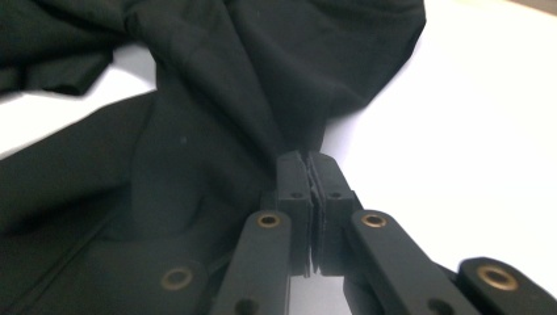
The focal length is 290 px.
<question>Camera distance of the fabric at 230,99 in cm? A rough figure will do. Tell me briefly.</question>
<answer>14 cm.</answer>
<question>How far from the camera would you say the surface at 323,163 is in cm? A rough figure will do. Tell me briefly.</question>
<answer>The surface at 323,163 sits about 10 cm away.</answer>
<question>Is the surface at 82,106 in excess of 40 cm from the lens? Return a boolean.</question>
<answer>False</answer>
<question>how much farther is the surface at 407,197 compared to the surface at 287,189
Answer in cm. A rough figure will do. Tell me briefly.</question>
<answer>Around 7 cm, I think.</answer>
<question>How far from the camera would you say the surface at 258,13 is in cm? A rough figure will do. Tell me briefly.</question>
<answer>About 20 cm from the camera.</answer>
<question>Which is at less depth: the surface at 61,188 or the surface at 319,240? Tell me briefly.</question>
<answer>The surface at 319,240 is closer.</answer>
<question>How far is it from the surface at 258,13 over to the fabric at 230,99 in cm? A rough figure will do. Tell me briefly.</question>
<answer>Around 10 cm, point to point.</answer>
